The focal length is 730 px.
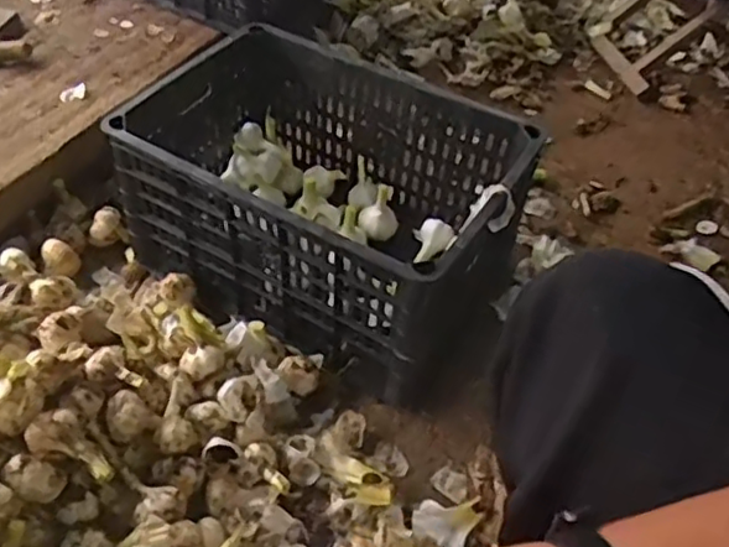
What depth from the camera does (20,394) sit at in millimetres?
662

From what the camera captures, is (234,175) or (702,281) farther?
(234,175)

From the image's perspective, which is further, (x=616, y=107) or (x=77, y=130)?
(x=616, y=107)

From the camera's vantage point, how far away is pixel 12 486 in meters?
0.648

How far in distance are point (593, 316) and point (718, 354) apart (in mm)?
75

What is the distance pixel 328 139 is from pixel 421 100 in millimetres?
184

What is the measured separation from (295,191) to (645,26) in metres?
0.866

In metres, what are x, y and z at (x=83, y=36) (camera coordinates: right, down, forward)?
(-0.467, -0.394, 1.196)

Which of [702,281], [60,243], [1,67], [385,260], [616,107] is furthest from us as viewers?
[616,107]

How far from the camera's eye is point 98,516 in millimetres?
695

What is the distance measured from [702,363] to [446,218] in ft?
2.027

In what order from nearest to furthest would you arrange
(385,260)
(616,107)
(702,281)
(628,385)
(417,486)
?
(628,385), (702,281), (385,260), (417,486), (616,107)

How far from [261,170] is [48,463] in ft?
1.598

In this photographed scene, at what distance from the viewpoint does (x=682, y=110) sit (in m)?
1.318

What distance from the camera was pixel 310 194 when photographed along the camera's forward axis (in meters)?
0.975

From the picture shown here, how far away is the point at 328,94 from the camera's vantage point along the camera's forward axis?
1002 mm

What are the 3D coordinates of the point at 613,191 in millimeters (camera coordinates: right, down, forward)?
(391, -130, 1164)

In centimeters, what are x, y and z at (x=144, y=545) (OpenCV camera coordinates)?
(-20.0, 24.7, 65.8)

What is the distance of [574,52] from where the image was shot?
1.431 metres

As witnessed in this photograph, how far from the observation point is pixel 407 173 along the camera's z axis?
1.009 meters

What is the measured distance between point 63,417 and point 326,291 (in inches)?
11.78

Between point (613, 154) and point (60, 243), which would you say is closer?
point (60, 243)

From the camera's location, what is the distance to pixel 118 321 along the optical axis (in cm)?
86.1
